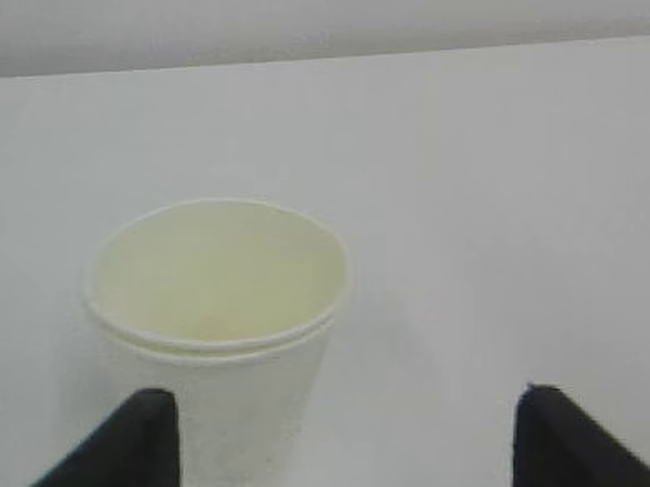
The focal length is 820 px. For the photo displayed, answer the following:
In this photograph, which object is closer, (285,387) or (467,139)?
(285,387)

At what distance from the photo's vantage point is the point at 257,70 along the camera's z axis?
20.44 inches

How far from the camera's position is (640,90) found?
1.756ft

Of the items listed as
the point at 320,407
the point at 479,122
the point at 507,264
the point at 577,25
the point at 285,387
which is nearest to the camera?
the point at 285,387

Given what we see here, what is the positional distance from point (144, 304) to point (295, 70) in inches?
11.84

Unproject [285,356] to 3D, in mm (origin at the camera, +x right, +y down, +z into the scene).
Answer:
(-11, 31, 226)

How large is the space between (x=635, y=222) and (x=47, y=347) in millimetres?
288

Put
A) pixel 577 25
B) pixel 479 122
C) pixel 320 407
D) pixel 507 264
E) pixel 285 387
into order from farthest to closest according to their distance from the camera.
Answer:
pixel 577 25 > pixel 479 122 > pixel 507 264 > pixel 320 407 > pixel 285 387

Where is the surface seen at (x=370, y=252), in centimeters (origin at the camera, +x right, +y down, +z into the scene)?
(2.2, 0.4, 38.3)

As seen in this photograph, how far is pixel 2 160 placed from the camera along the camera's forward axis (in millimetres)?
418

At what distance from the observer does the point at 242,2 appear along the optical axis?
520 mm

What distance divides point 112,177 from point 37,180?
36 millimetres

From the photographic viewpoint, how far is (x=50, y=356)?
31.9 cm

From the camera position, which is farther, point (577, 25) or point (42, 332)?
point (577, 25)

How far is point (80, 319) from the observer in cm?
33.6

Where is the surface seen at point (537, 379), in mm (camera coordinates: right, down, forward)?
(85, 54, 327)

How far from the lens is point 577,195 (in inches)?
17.07

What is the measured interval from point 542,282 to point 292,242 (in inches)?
6.16

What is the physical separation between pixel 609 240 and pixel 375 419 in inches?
6.66

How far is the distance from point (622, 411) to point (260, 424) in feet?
0.502

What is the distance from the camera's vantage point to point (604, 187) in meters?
0.441

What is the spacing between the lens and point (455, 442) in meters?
0.300

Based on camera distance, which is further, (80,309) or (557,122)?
(557,122)
